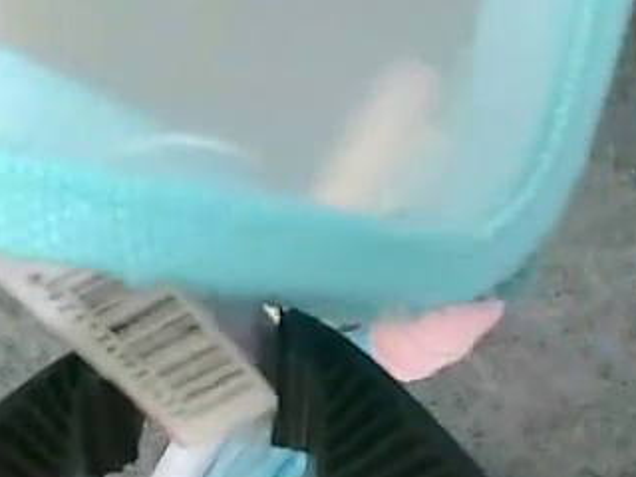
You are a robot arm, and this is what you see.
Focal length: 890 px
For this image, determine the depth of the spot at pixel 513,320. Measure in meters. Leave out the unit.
0.225
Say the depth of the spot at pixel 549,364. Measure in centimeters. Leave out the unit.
23.0
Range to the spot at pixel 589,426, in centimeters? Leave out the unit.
23.9
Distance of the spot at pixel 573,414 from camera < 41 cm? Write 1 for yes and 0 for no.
1
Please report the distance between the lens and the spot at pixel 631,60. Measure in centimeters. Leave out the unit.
19.8
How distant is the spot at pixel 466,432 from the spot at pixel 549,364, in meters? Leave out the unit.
0.028
